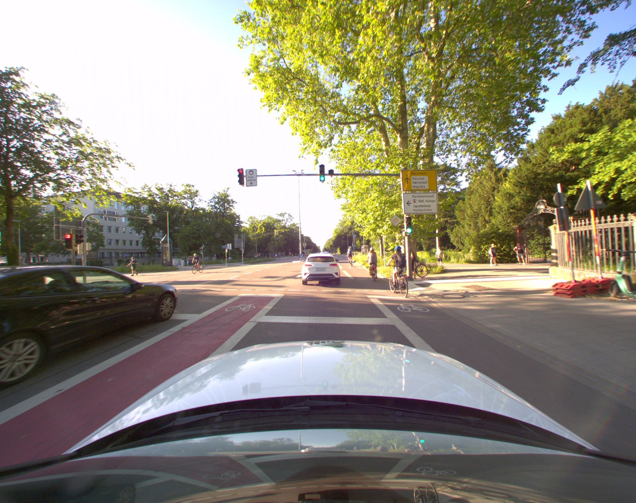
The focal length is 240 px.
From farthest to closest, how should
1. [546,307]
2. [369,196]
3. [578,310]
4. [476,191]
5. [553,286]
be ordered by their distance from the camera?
[476,191] → [369,196] → [553,286] → [546,307] → [578,310]

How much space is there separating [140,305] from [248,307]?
8.68 feet

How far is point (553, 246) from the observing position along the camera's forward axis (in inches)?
379

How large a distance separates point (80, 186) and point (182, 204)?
46.0 meters

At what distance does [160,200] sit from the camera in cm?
5817

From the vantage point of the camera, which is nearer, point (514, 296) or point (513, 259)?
point (514, 296)

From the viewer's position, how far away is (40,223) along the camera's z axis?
43.4 metres

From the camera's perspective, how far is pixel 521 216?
88.2 ft

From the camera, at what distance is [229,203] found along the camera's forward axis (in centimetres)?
5245

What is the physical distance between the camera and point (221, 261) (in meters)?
46.2

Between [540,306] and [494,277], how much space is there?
577 cm

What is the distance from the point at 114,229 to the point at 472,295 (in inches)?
3096

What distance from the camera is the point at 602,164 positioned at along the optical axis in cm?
766

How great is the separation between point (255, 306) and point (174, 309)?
198 centimetres

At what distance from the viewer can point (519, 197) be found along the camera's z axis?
24.4m

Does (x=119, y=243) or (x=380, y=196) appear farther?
(x=119, y=243)

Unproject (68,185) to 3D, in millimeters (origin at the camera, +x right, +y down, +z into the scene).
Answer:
(-13351, -3333, 12496)

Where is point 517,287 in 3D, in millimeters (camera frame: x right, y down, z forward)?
(6524, 1225, 7963)

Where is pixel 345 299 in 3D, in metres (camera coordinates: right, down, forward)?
(0.76, 1.58, 7.74)

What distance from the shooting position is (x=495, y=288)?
322 inches

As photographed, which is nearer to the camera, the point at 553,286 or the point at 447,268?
the point at 553,286

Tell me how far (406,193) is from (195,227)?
1936 inches

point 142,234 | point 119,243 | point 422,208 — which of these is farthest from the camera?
point 119,243
